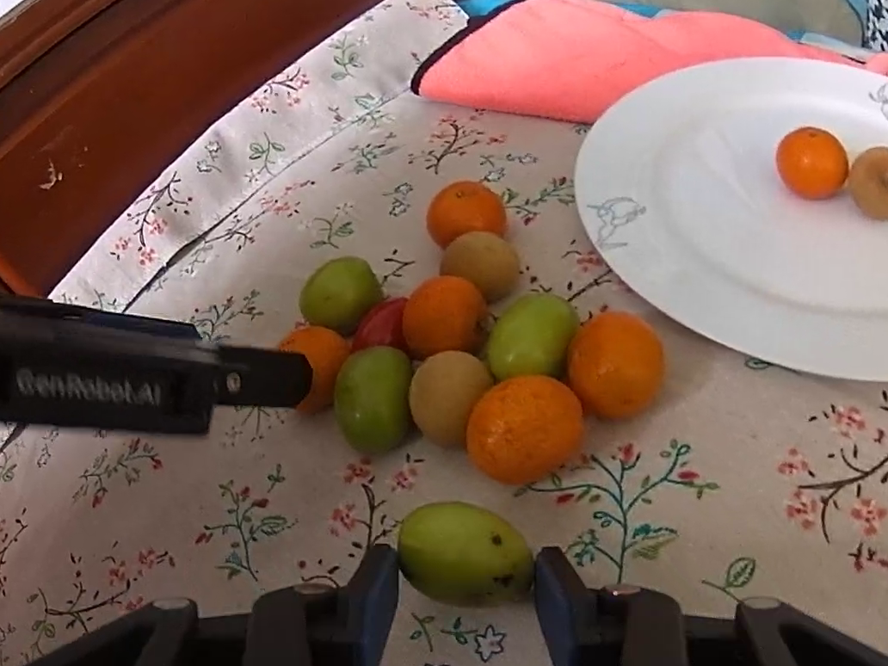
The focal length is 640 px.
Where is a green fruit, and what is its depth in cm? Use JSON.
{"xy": [459, 551], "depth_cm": 13.8}
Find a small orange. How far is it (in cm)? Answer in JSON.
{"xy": [526, 427], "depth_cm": 17.6}
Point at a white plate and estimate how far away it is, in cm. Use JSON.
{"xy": [817, 287], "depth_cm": 19.7}
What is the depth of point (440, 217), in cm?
25.0
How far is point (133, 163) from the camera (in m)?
0.342
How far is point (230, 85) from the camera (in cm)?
36.4
